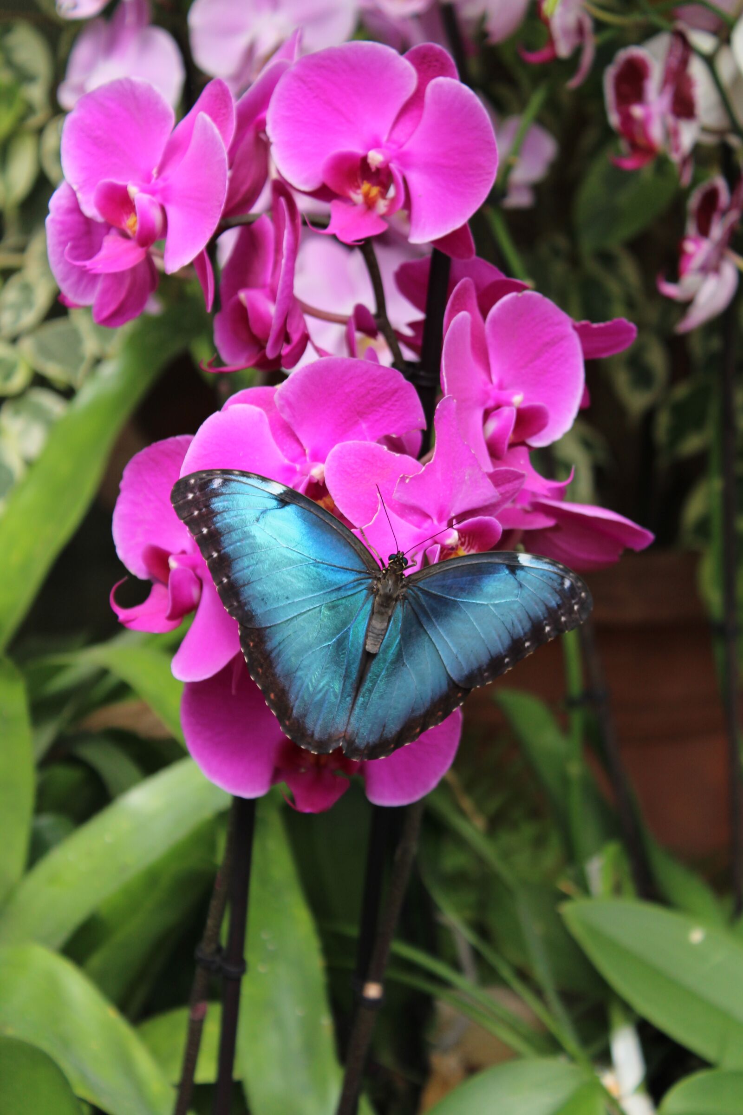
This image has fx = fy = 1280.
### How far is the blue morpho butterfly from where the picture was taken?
~14.2 inches

